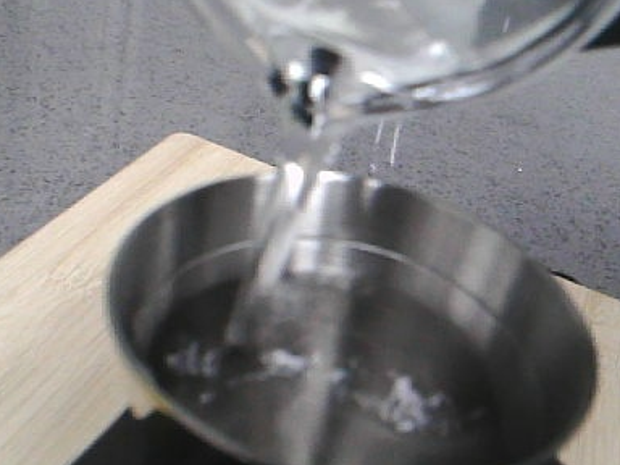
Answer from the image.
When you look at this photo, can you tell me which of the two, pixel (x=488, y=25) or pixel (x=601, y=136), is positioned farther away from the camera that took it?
The farther one is pixel (x=601, y=136).

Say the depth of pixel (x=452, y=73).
Somewhere near 86 mm.

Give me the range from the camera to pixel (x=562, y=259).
I'd say 384 mm.

